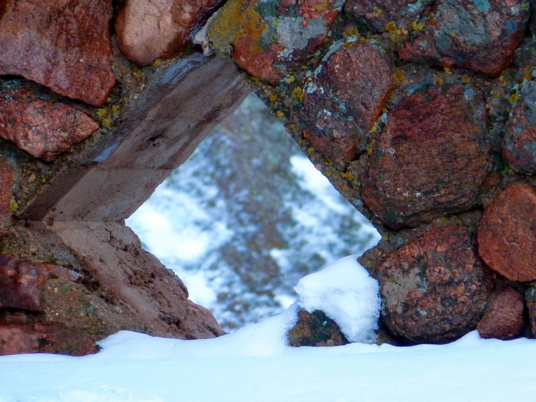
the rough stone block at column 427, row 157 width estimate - 157mm.
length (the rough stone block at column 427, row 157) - 220mm.
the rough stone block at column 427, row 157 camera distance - 1076mm.
